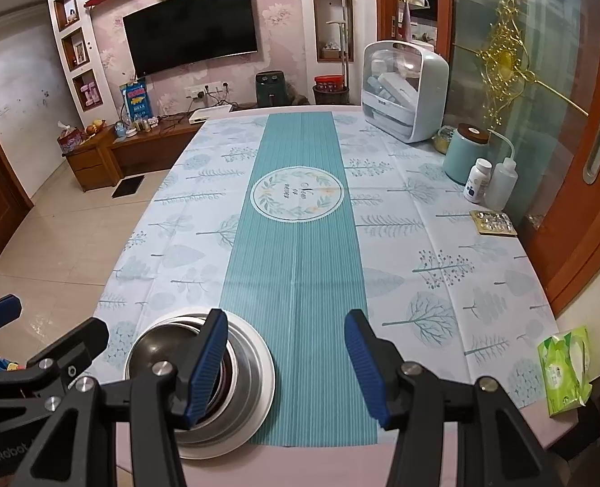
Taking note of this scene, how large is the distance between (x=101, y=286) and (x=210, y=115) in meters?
1.476

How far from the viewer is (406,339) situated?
36.0 centimetres

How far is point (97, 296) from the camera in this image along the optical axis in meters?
1.297

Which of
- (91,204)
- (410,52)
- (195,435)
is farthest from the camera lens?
(91,204)

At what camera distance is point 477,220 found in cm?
50.8

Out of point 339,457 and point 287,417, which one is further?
point 287,417

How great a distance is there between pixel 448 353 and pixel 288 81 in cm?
220.9

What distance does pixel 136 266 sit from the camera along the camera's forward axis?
47.5cm

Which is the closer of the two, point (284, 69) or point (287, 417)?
point (287, 417)

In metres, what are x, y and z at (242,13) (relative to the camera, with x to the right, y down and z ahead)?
(-0.395, -1.708, 1.478)

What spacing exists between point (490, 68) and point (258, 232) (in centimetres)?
74.8

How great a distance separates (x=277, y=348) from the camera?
364 millimetres

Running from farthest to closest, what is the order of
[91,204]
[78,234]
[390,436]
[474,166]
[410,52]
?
1. [91,204]
2. [78,234]
3. [410,52]
4. [474,166]
5. [390,436]

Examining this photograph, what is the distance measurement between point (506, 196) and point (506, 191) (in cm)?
1.4

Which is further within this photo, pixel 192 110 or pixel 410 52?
pixel 192 110

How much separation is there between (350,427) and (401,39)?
1.824 m

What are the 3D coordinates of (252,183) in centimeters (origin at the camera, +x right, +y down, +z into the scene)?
(-11.0, -14.1, 63.2)

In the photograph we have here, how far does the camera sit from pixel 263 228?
528 millimetres

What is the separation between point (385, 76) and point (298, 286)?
666 millimetres

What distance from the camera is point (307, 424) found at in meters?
0.290

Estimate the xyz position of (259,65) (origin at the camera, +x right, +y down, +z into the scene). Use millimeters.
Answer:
(-310, -1430, 1864)

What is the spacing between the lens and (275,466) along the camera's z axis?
0.251 metres

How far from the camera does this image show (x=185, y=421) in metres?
0.066
